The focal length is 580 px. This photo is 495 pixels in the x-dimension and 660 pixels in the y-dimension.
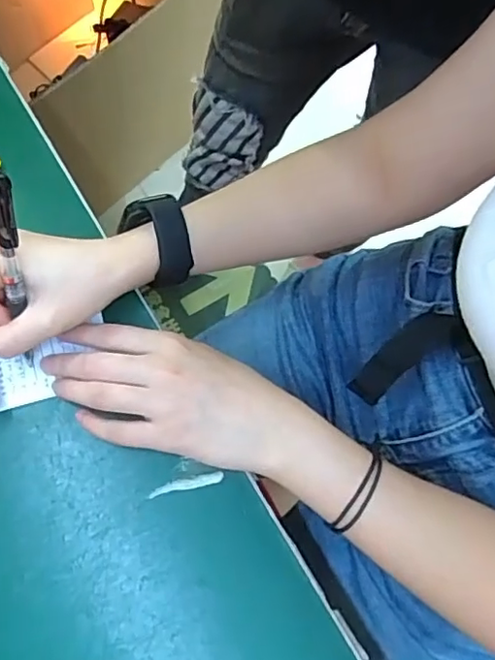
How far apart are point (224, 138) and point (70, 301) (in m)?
0.459

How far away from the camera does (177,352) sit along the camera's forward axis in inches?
14.56

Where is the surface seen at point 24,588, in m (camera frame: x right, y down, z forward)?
(-0.137, 0.158, 0.348)

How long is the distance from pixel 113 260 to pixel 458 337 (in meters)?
0.252

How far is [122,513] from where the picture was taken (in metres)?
0.366

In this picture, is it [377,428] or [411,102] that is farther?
[377,428]

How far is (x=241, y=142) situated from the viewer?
0.747m

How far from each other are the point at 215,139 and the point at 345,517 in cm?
53.4

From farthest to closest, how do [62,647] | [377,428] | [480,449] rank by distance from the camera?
1. [377,428]
2. [480,449]
3. [62,647]

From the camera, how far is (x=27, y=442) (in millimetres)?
371

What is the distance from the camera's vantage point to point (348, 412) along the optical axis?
0.524 meters

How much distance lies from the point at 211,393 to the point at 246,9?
39.4 cm

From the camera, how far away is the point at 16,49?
1.193 metres

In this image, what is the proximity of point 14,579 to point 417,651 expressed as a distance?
335 mm

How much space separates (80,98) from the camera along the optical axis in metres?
0.776

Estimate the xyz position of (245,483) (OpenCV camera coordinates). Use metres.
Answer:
(-0.005, 0.095, 0.377)

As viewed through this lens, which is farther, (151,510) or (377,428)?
(377,428)

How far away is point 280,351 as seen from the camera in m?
0.550

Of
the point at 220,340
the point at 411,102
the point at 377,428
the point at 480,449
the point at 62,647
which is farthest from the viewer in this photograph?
the point at 220,340

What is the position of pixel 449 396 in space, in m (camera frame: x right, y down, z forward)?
(0.140, 0.047, 0.452)

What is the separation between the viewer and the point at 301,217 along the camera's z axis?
16.20 inches

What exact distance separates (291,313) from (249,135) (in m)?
0.292

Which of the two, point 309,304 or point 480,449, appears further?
point 309,304
